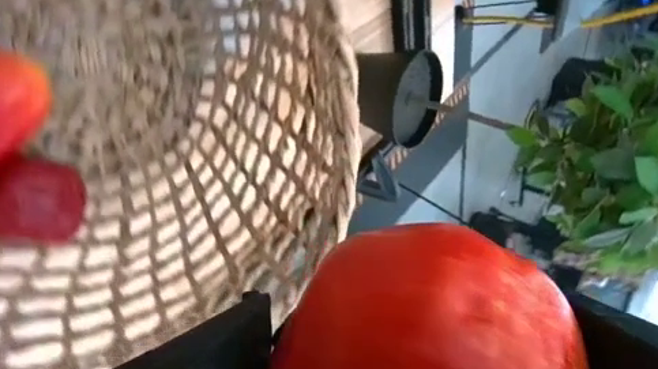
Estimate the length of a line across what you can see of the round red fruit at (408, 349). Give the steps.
Physical size ≈ 6.1 cm
Edge pixels: (275, 349), (583, 349)
Apparent size = 583 − 275 = 308 px
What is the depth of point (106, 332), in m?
0.277
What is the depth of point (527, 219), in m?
4.440
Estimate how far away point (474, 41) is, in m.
2.724
